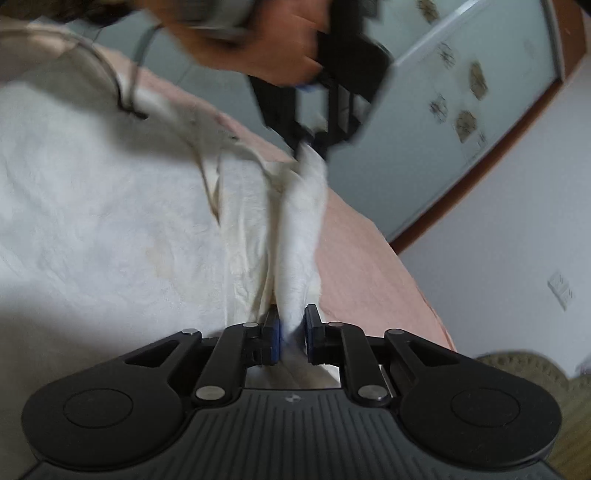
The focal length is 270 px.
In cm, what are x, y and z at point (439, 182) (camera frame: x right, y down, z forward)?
(85.4, -42.8, 154.8)

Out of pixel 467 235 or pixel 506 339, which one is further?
pixel 467 235

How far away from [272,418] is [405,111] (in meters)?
1.272

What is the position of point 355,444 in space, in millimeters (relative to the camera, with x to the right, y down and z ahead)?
(10, 36, 43)

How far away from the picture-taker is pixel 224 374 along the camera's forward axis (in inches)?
2.59

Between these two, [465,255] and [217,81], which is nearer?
[217,81]

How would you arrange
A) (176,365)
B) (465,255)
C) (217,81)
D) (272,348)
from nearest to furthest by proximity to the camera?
(176,365) → (272,348) → (217,81) → (465,255)

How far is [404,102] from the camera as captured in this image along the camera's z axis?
3.300 feet

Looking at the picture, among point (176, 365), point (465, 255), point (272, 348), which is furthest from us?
point (465, 255)

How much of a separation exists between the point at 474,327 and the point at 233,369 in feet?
5.258

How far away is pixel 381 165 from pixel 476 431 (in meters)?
1.362

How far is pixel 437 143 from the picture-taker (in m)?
1.263

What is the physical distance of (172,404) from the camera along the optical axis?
0.051 metres

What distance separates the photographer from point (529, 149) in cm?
127.2

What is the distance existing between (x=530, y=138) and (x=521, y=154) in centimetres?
16.0

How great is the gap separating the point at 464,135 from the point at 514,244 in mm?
680

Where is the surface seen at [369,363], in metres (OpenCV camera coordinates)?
(0.019, 0.031, 0.072)

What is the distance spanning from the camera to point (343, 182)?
1.281 m

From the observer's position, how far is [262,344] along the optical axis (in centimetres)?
9.8

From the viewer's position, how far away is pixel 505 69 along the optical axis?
932mm

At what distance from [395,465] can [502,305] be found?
1617 millimetres

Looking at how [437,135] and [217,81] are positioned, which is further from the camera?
[437,135]

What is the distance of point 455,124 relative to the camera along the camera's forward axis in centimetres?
119.0
